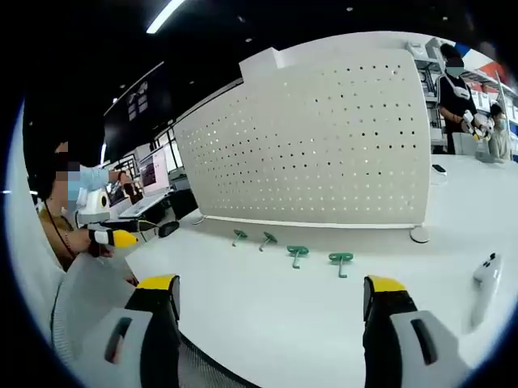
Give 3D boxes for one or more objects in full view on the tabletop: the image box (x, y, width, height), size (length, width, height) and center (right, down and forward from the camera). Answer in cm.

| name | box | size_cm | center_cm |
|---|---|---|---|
| green hook | [329, 252, 25, 26] | [4.3, 4.2, 1.7] | [13.6, 12.1, 24.6] |

